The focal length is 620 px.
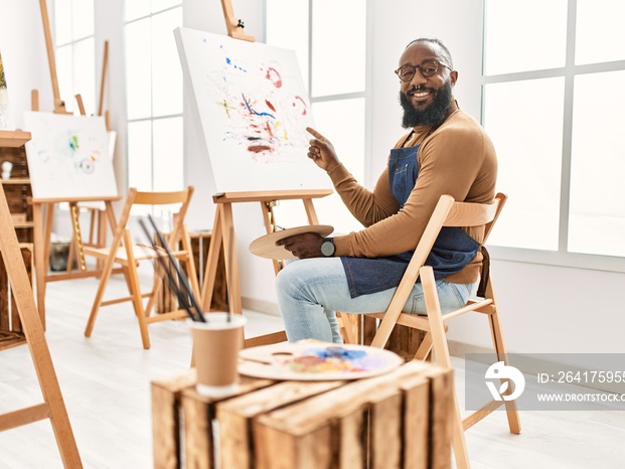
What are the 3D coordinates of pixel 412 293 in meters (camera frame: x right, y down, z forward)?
(0.29, 0.17, 1.85)

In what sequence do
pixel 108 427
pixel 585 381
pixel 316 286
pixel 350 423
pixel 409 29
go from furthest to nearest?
pixel 409 29 > pixel 585 381 > pixel 108 427 > pixel 316 286 > pixel 350 423

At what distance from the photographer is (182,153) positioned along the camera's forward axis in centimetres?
468

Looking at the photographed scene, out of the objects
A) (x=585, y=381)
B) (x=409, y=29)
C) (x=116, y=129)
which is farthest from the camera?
(x=116, y=129)

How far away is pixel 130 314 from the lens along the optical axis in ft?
13.0

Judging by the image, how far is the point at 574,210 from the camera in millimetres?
2613

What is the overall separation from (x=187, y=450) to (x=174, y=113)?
3.98 meters

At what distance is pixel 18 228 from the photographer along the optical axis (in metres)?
5.91

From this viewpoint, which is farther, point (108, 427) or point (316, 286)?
point (108, 427)

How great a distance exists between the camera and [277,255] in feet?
6.58

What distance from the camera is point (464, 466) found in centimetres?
176

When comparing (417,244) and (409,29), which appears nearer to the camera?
(417,244)

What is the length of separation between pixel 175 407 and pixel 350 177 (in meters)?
1.39

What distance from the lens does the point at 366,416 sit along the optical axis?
3.38 ft

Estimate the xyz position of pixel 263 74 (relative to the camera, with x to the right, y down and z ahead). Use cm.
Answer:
(-20, -65, 255)

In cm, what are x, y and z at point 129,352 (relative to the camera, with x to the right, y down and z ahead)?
(-92, 59, 311)

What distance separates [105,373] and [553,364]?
76.6 inches

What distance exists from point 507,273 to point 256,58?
56.3 inches

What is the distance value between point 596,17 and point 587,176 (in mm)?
634

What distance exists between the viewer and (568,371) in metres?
2.61

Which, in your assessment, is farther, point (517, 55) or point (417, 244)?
point (517, 55)

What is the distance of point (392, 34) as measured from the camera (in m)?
3.16

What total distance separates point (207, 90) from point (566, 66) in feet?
4.84
